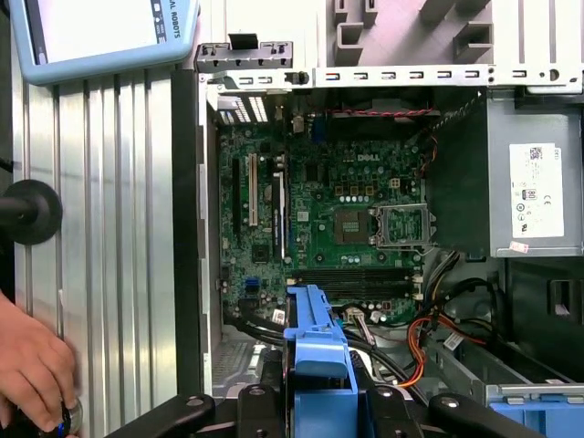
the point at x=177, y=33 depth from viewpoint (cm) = 42.2
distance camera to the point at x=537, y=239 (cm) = 29.5
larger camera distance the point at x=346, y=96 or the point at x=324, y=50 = point at x=324, y=50
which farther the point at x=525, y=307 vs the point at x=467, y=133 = point at x=525, y=307
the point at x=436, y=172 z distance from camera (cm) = 40.7
